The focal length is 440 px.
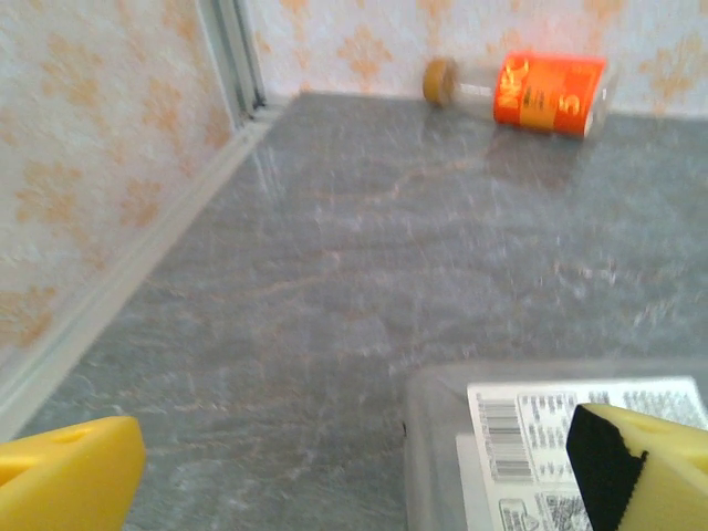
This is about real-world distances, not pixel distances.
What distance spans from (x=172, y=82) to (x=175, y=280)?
0.754 feet

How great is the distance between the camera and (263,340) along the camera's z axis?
0.26 meters

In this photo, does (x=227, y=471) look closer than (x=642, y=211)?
Yes

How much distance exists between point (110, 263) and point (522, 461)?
36.6cm

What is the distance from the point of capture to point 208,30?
0.45m

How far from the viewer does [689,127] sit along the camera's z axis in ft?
1.23

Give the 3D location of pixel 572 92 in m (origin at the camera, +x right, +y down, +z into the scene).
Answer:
(0.173, -0.135, 0.334)

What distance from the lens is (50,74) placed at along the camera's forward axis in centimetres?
30.7

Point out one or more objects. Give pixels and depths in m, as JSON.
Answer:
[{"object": "orange bottle", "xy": [551, 94], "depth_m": 0.342}]

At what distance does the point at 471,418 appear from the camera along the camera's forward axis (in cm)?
16.0

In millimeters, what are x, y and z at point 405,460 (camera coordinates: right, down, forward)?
(26, 91, 202)

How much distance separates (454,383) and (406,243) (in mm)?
145

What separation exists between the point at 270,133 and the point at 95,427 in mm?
379

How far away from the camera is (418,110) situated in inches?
17.02

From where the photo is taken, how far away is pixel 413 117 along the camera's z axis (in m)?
0.42

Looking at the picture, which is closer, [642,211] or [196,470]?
[196,470]

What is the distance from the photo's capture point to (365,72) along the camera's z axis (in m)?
0.46
